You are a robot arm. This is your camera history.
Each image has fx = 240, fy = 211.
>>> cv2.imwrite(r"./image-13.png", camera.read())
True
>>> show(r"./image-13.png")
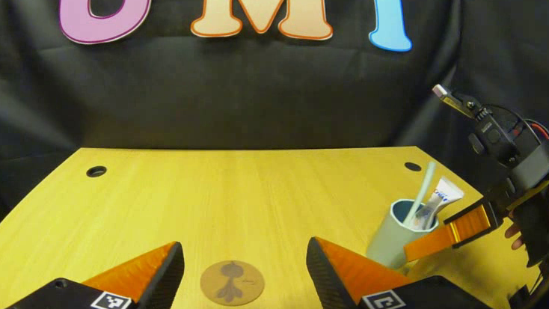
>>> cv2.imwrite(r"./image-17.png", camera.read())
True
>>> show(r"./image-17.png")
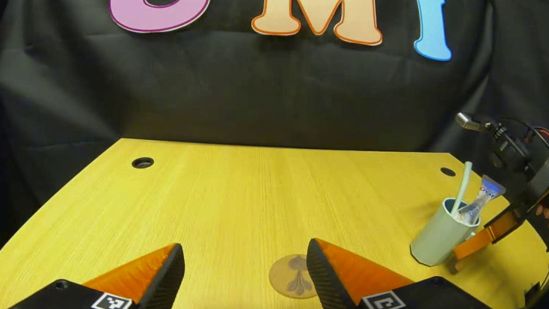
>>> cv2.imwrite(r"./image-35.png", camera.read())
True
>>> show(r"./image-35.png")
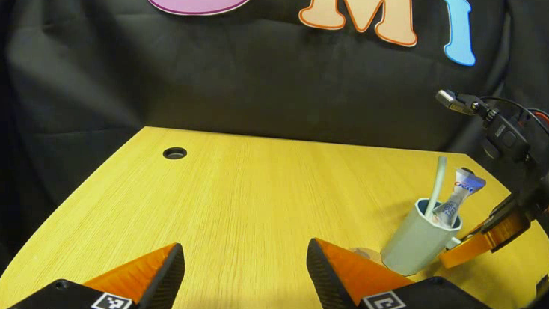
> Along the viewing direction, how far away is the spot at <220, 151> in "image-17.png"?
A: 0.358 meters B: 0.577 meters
B
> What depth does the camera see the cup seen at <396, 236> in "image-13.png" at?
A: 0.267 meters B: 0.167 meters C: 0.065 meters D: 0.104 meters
A
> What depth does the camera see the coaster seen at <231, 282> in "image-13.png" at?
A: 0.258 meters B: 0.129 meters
A
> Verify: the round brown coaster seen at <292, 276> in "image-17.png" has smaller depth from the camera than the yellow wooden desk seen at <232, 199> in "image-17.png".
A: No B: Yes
B
